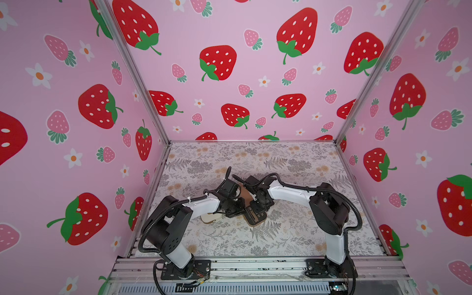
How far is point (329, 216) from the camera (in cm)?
49.8
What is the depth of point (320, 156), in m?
1.149
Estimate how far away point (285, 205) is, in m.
0.938
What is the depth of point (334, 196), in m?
0.528
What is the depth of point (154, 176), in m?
1.106
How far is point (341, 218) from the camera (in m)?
0.515
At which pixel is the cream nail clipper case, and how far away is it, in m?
(208, 218), 0.874 m
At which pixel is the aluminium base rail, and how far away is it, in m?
(126, 271), 0.761 m
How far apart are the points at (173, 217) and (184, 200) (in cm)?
5.4
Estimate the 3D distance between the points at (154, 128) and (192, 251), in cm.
76.3
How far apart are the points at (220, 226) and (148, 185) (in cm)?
50.5
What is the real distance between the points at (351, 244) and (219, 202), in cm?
64.4
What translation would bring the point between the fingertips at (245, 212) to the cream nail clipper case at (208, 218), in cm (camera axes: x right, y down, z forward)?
-18.5, 2.0, -2.4
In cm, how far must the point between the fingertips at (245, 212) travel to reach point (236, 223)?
7.0
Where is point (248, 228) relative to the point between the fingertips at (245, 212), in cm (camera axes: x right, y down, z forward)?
1.1, 6.8, -3.7
